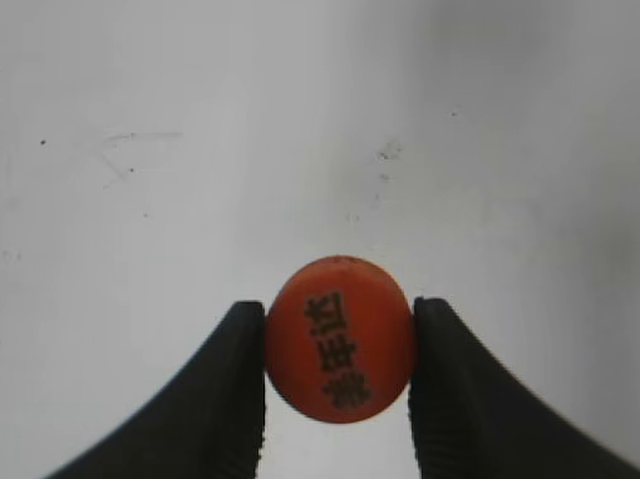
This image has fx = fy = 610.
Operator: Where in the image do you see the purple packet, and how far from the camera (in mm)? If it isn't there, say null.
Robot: null
Operator: In this picture, how far from the camera is the surface at [414, 266]? Answer in a sentence.
Robot: The surface at [414, 266] appears at a camera distance of 218 millimeters.
Operator: Any cap in view? True or false?
Robot: True
Operator: Tell me the distance from the camera to the surface at [350, 60]. Answer in a sentence.
Robot: The picture puts the surface at [350, 60] at a depth of 217 millimeters.
